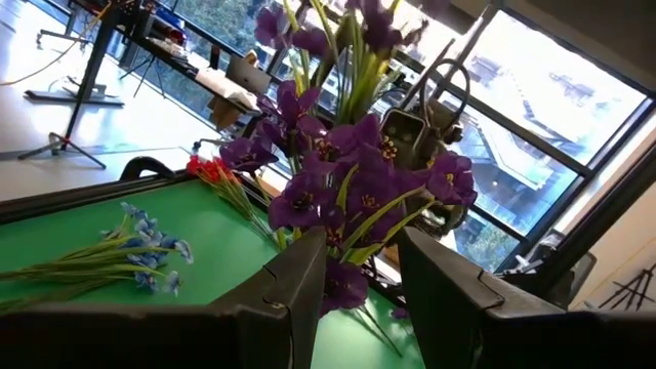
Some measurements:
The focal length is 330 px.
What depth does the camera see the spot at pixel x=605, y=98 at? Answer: 2.89 metres.
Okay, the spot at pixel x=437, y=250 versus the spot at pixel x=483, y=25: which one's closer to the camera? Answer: The spot at pixel x=437, y=250.
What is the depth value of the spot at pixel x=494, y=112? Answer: 3.10 metres.
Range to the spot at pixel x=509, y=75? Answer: 3.00 metres.
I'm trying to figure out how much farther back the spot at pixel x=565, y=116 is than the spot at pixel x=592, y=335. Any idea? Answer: 2.95 metres.
